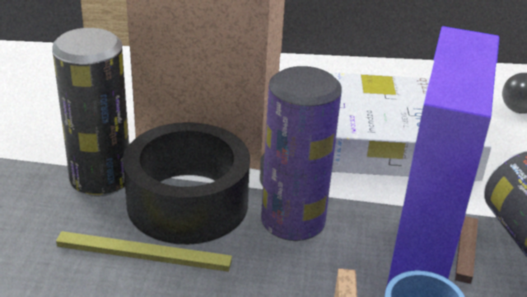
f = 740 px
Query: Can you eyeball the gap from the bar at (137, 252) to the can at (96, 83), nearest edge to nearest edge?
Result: Roughly 5 centimeters
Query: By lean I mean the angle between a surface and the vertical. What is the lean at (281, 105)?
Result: Roughly 0 deg
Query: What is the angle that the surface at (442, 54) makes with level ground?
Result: Roughly 0 deg
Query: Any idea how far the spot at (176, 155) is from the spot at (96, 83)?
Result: Roughly 11 centimeters
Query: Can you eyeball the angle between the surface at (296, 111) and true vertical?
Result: Roughly 0 deg
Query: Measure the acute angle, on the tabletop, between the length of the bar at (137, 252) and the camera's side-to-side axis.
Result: Roughly 9 deg
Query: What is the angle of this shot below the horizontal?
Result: Roughly 35 deg
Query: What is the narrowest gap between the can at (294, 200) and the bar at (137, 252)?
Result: Roughly 4 centimeters
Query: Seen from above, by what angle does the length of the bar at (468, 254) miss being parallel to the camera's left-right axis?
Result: Roughly 74 deg
